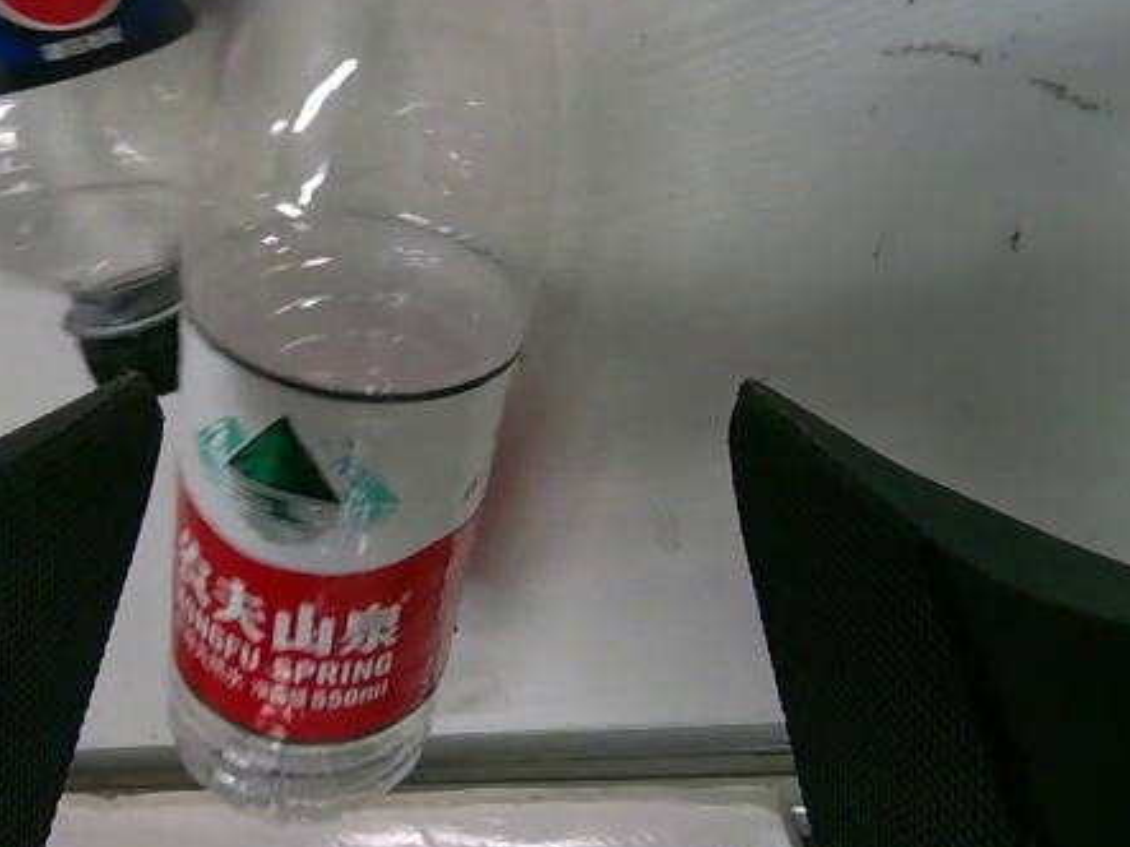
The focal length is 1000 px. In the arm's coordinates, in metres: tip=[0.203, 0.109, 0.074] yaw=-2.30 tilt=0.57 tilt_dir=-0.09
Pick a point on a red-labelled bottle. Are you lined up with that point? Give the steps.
Red-labelled bottle: at (373, 182)
Going straight down, the gripper lands at: (504, 323)
Offset right in the picture ≈ -0.026 m
Offset up in the picture ≈ 0.021 m
Picture right, in the arm's axes = (cos(yaw), sin(yaw)) = (cos(-2.30), sin(-2.30)) = (-0.666, -0.746)
Picture up, in the arm's axes = (-sin(yaw), cos(yaw)) = (0.746, -0.666)
Move = offset right × picture right + offset up × picture up = -0.026 × (-0.666, -0.746) + 0.021 × (0.746, -0.666) = (0.033, 0.005) m
Target = tip + move = (0.203, 0.109) + (0.033, 0.005) = (0.236, 0.114) m
Length of the move = √(0.033² + 0.005²) = 0.033 m
Lined up (within 0.02 m)? 0.033 ≥ 0.02, so no
